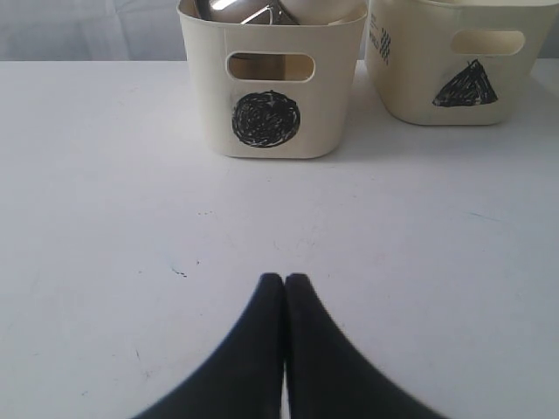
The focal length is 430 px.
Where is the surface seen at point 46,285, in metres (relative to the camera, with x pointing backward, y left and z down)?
(-0.315, 0.168, 0.069)

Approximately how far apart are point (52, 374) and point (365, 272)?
0.219 metres

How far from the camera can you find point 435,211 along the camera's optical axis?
0.395 m

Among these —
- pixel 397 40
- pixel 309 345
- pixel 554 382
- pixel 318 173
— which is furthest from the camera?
pixel 397 40

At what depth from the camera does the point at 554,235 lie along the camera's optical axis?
0.373 metres

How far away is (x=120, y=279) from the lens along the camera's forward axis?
1.051 feet

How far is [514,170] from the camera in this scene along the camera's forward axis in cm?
45.4

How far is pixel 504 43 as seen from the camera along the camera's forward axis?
0.480 metres

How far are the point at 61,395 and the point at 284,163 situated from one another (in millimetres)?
285

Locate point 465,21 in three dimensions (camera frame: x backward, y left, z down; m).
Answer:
(-0.413, -0.178, -0.161)

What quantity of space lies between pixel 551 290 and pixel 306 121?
24.5 centimetres

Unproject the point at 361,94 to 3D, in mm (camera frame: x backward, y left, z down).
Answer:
(-605, -117, -134)

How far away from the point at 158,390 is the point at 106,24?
63.6cm

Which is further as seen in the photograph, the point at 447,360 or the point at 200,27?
the point at 200,27

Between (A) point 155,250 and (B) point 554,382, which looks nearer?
(B) point 554,382

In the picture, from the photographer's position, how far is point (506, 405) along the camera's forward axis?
25.0 cm

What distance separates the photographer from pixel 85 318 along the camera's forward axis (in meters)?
0.292

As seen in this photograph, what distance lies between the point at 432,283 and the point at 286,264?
0.110 metres

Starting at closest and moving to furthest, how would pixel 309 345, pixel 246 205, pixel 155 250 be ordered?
pixel 309 345 < pixel 155 250 < pixel 246 205

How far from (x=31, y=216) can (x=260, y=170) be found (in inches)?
8.34

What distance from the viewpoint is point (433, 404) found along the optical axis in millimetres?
249

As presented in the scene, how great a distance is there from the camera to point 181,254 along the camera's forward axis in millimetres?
343

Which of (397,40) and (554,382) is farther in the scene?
(397,40)
